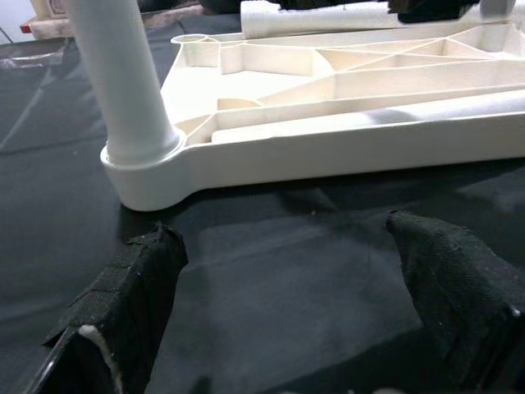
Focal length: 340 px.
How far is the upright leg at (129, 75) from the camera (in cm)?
16.7
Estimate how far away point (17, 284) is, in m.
0.16
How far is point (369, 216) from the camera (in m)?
0.19
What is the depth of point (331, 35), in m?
0.43
